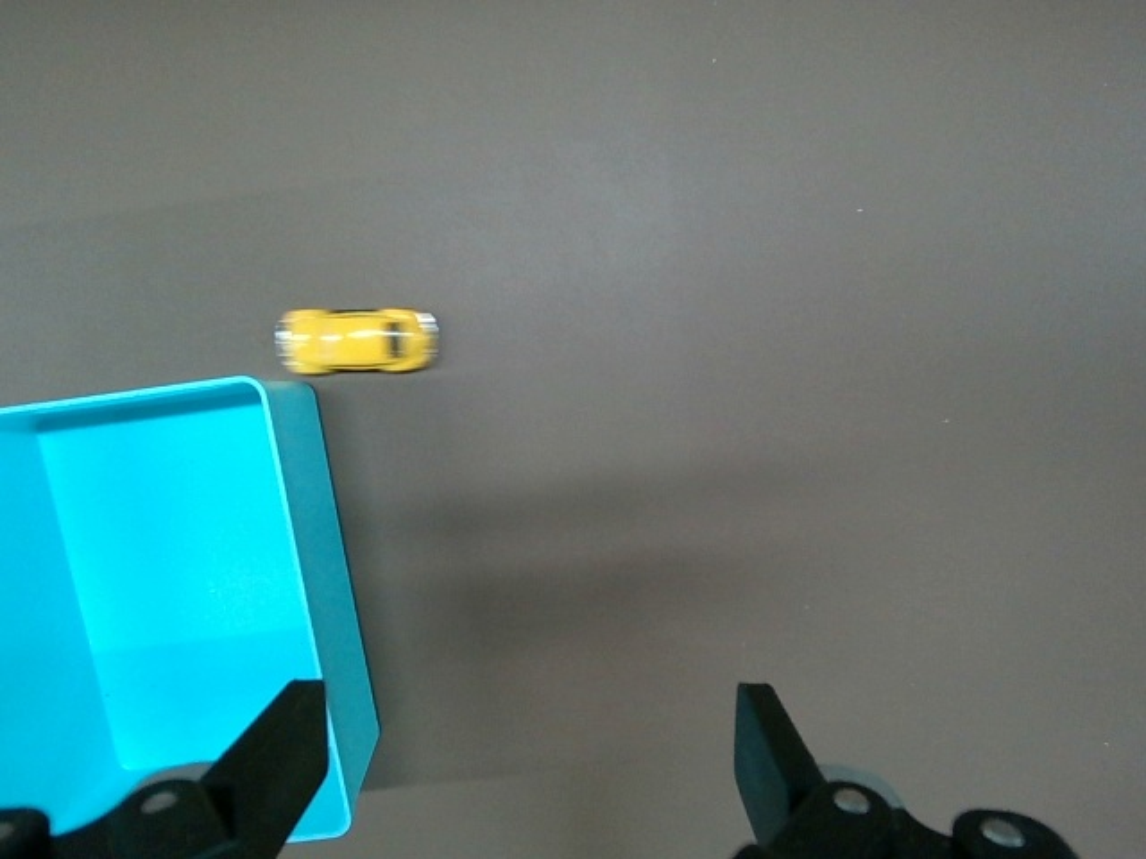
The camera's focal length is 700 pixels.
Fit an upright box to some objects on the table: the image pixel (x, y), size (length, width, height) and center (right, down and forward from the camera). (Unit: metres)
- yellow toy car: [307, 340], [0.119, 0.047, 0.017], [-0.162, -0.065, 0.519] m

